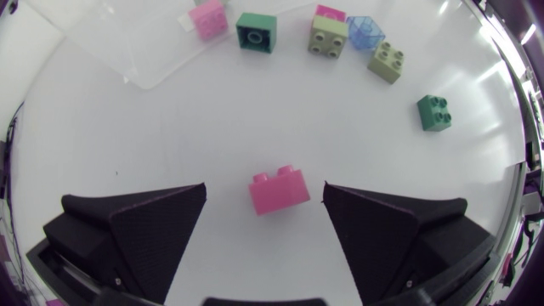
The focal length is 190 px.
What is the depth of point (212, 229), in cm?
12.9
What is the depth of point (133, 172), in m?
0.142
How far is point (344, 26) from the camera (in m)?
0.138
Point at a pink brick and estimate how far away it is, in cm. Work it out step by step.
Pixel: (278, 190)
Endpoints: (250, 197), (304, 181)
Size in pixels = sqrt((304 - 250)**2 + (197 - 181)**2) = 56 px
True size ~ 3.2 cm
Distance = focal length * true size / size in pixels = 190 * 3.2 / 56 = 10.9 cm
